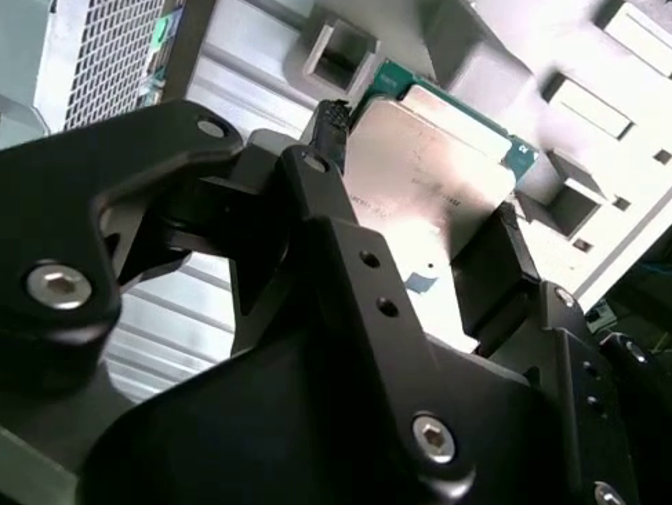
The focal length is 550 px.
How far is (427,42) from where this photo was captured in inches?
12.29

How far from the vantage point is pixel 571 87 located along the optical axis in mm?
313

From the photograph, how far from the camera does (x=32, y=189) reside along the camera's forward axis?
7.7cm

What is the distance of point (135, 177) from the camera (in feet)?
0.292

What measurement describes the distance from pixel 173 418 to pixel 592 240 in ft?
1.261

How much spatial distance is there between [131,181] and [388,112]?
0.072 metres

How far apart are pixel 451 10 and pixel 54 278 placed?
0.894 feet

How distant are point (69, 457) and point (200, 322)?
15.60 inches

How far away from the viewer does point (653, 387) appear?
0.361ft

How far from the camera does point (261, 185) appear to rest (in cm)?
11.3

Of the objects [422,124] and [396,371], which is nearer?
[396,371]

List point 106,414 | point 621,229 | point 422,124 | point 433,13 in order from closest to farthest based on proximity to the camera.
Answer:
1. point 106,414
2. point 422,124
3. point 433,13
4. point 621,229

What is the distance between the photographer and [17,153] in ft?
0.266

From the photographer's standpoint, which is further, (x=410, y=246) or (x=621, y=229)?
(x=621, y=229)

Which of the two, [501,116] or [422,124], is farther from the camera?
[501,116]

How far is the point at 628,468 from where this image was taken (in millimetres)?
80

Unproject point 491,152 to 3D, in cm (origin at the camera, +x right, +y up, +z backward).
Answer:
(4.2, 2.7, -14.5)

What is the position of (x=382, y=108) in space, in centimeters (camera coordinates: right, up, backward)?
(1.2, 3.6, -13.8)

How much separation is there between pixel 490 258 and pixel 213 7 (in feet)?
0.770

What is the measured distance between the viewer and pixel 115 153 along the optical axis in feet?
0.298

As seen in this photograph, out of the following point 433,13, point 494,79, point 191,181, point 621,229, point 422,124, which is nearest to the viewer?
point 191,181

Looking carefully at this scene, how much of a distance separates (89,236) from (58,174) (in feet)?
0.045

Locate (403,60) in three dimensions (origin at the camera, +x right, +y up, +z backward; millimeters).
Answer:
(40, 113, -324)
